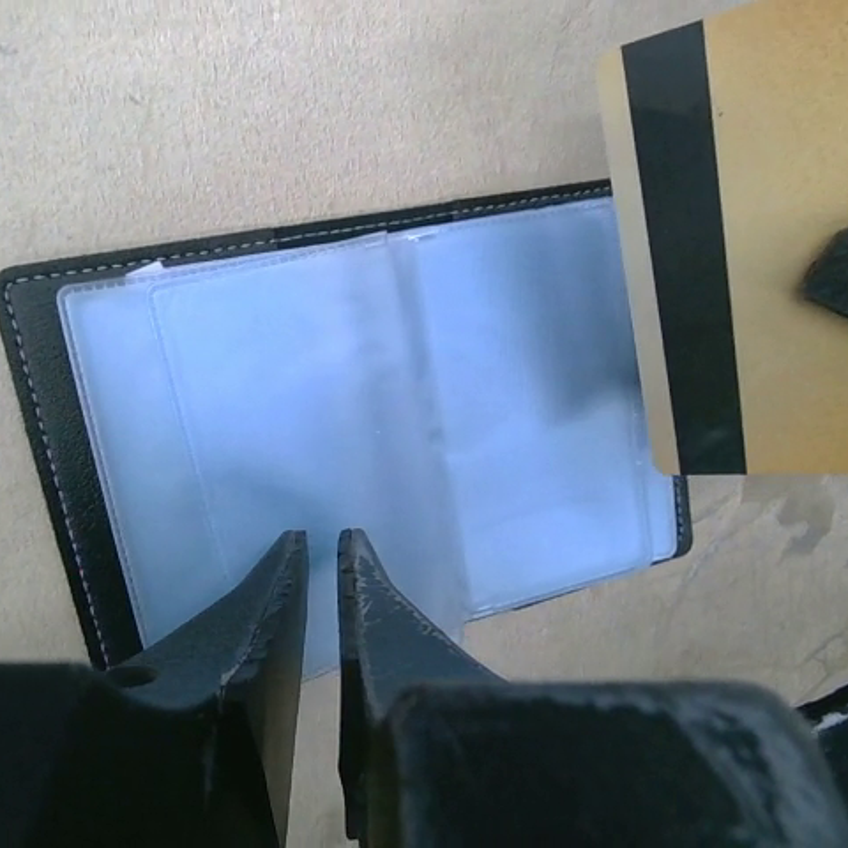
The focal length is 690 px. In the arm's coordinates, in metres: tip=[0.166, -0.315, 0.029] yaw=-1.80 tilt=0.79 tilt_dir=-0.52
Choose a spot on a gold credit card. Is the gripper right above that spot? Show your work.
Gold credit card: pixel (762, 119)
Spot straight below the gripper: (315, 538)
Offset right in the picture ≈ 0.063 m
Offset up in the picture ≈ 0.079 m
Picture right, in the arm's axes = (cos(yaw), sin(yaw)) = (cos(-1.80), sin(-1.80)) = (-0.227, -0.974)
Picture up, in the arm's axes = (-sin(yaw), cos(yaw)) = (0.974, -0.227)
Move = offset right * picture right + offset up * picture up = 0.063 * (-0.227, -0.974) + 0.079 * (0.974, -0.227) = (0.063, -0.079) m
New position = tip + move = (0.166, -0.315) + (0.063, -0.079) = (0.229, -0.394) m
Distance to move = sqrt(0.063^2 + (-0.079)^2) = 0.101 m
Lined up (within 0.02 m)? 0.101 >= 0.02, so no
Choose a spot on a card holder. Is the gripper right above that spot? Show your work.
Card holder: pixel (23, 292)
Spot straight below the gripper: (315, 538)
Offset right in the picture ≈ -0.059 m
Offset up in the picture ≈ 0.053 m
Picture right, in the arm's axes = (cos(yaw), sin(yaw)) = (cos(-1.80), sin(-1.80)) = (-0.227, -0.974)
Picture up, in the arm's axes = (-sin(yaw), cos(yaw)) = (0.974, -0.227)
Move = offset right * picture right + offset up * picture up = -0.059 * (-0.227, -0.974) + 0.053 * (0.974, -0.227) = (0.065, 0.045) m
New position = tip + move = (0.166, -0.315) + (0.065, 0.045) = (0.231, -0.270) m
Distance to move = sqrt(0.065^2 + 0.045^2) = 0.079 m
Lined up (within 0.02 m)? 0.079 >= 0.02, so no
